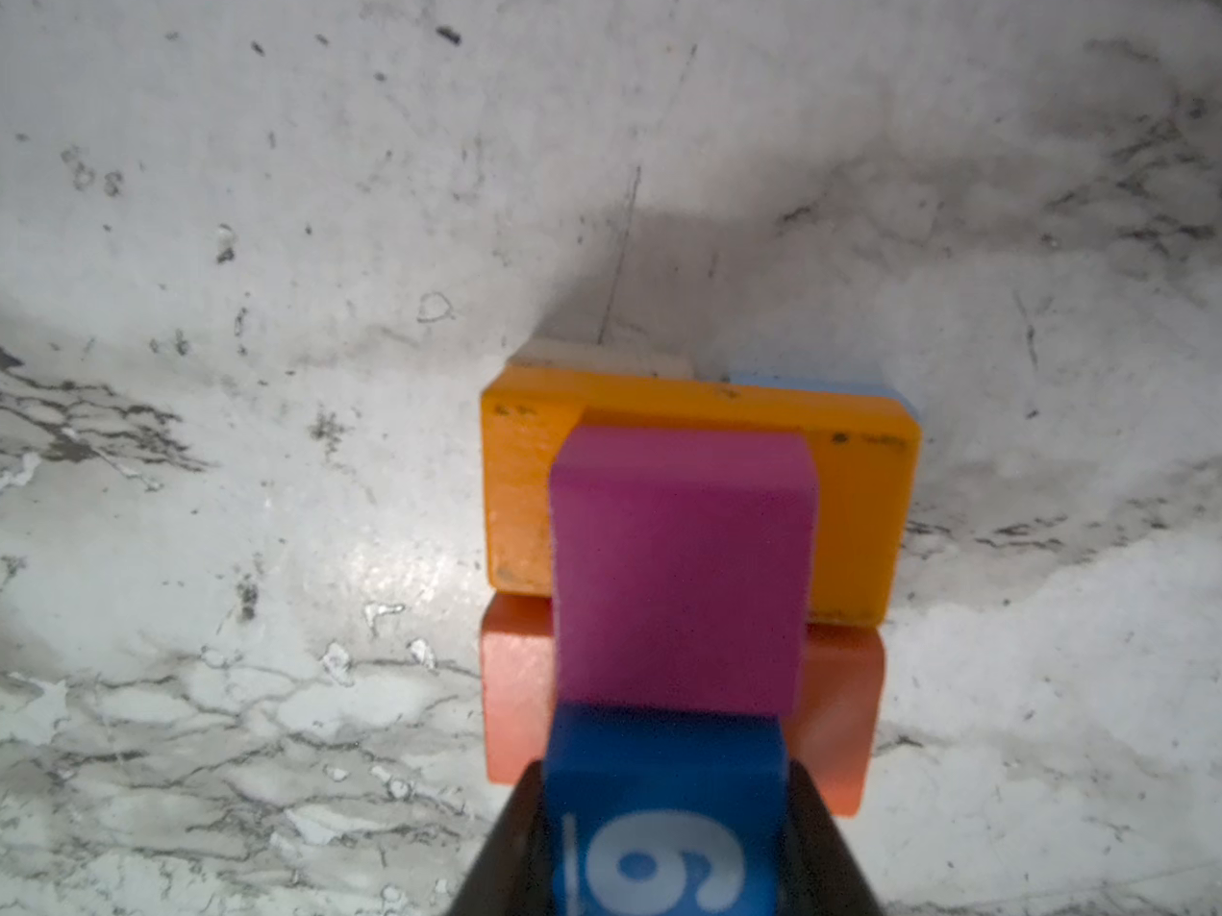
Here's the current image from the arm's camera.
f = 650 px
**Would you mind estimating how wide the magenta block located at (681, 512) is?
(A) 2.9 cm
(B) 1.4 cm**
(A)

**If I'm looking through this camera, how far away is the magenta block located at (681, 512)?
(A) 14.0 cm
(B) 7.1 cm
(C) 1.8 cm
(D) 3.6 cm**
(B)

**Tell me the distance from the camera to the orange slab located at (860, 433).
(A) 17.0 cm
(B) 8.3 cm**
(B)

